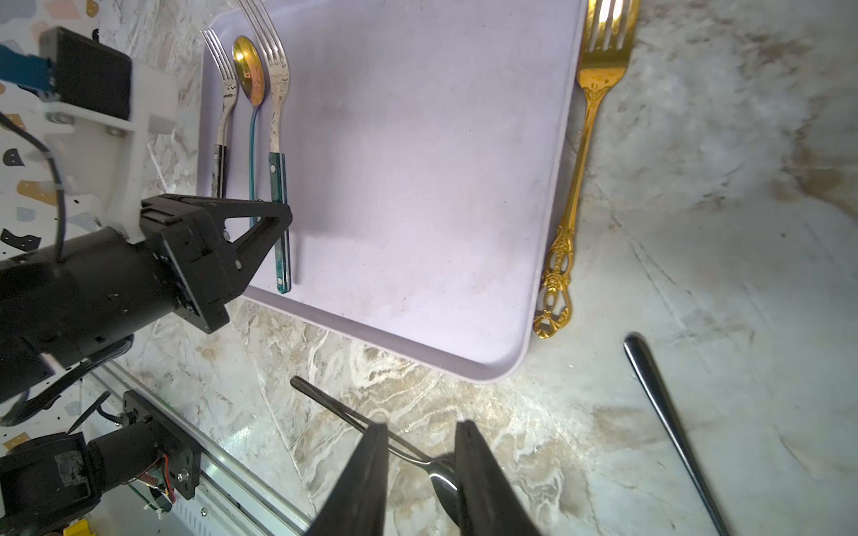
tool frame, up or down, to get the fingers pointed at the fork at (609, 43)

Up

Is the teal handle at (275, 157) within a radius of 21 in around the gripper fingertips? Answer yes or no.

Yes

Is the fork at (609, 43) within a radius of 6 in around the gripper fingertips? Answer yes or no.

No

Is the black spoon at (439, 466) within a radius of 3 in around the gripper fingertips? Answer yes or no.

No

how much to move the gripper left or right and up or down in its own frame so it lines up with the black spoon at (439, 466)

Right: 0.4 in, down: 5.4 in

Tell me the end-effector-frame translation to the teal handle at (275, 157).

Left: 5.1 in, up: 2.0 in, forward: 8.1 in

